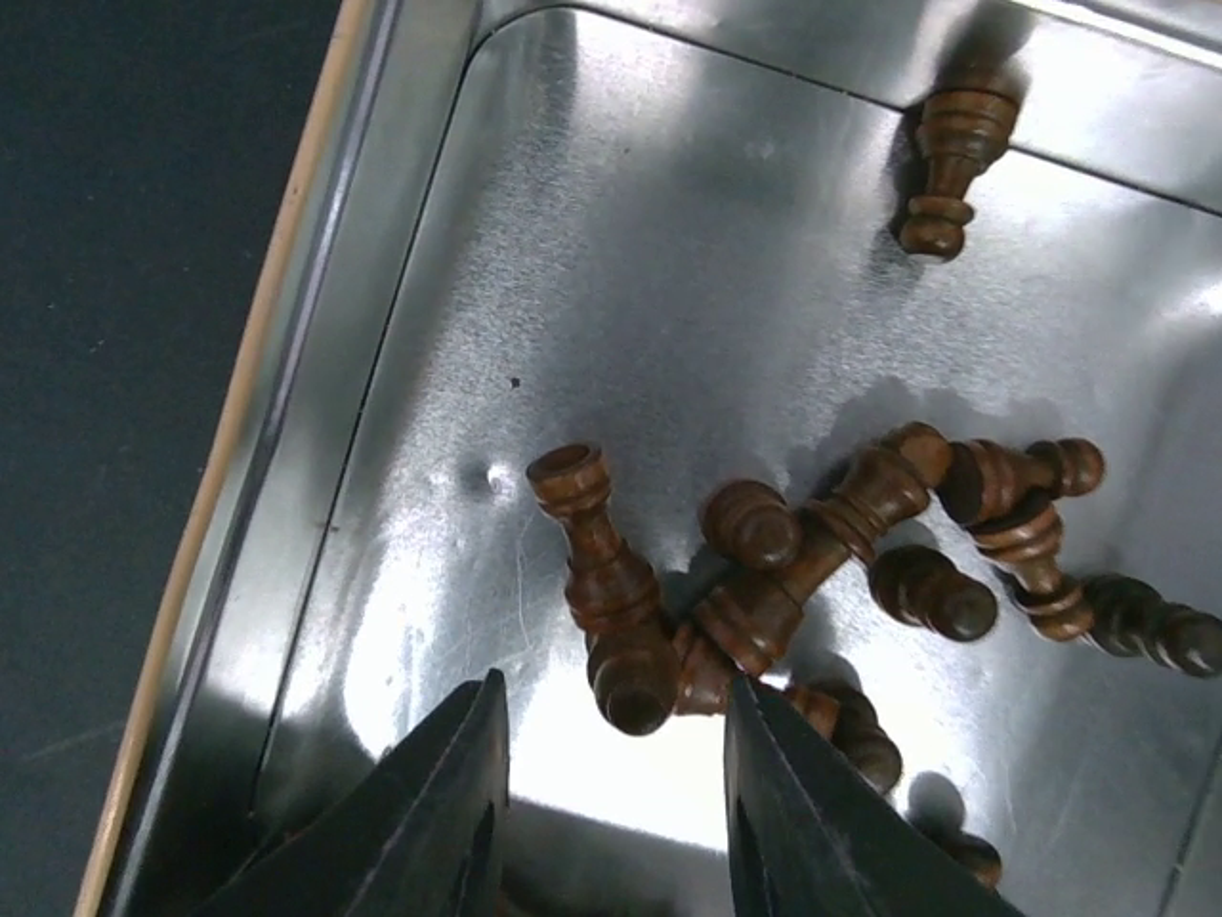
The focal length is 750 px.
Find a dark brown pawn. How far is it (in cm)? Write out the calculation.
Position in the image: (613, 593)
Edge pixels: (567, 445), (653, 731)
Size in pixels = √((653 - 567)² + (731 - 445)²) = 299 px
True size ≈ 5.1 cm
Distance = focal length × true size / size in pixels = 750 × 5.1 / 299 = 12.8 cm
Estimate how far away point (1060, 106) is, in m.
0.12
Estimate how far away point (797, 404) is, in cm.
14.7
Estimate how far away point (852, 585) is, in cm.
14.8
